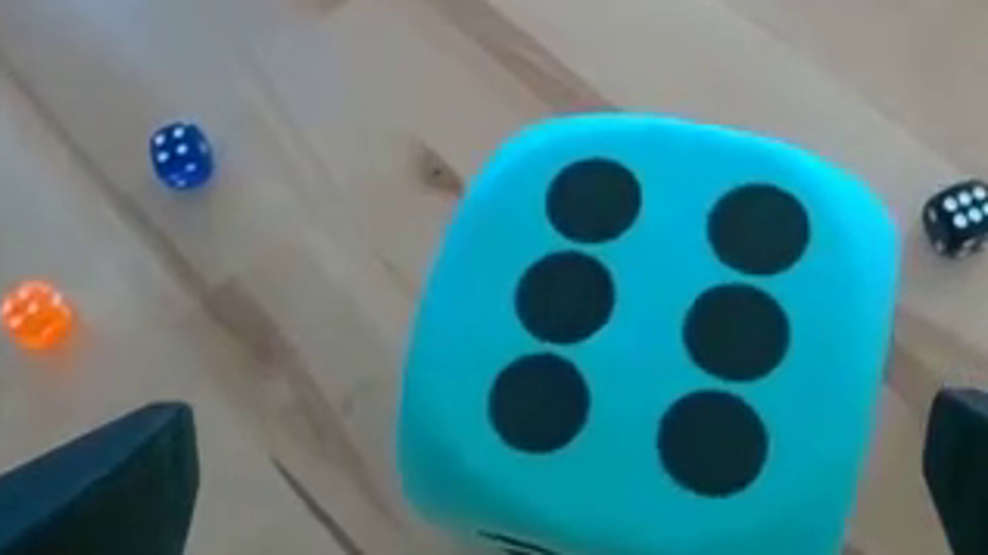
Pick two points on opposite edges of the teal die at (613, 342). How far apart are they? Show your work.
True size ~ 7.7 cm
Edges: (426, 291), (871, 414)
Size in the image = sqrt((871 - 426)**2 + (414 - 291)**2) = 462 px
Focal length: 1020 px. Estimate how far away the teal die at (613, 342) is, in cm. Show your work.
Depth = focal length * true size / size in the image = 1020 * 7.7 / 462 = 17.0 cm
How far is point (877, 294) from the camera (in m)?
0.166
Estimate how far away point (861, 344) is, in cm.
16.3
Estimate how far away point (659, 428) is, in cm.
16.3
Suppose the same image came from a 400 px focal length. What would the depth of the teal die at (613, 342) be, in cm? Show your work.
Depth = focal length * true size / size in the image = 400 * 7.7 / 462 = 6.7 cm
